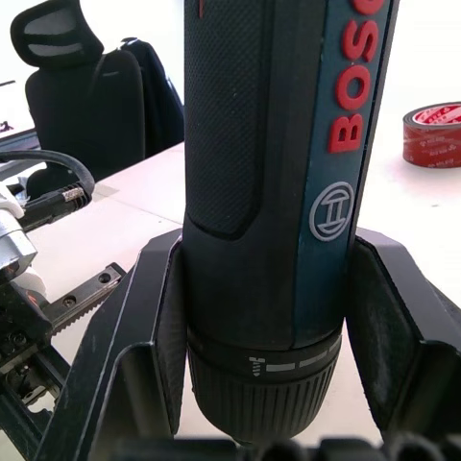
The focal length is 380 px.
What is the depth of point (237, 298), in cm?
7.5
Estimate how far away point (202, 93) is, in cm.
6.7
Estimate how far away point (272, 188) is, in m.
0.07
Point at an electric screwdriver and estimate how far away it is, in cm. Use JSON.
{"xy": [283, 74], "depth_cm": 5.8}
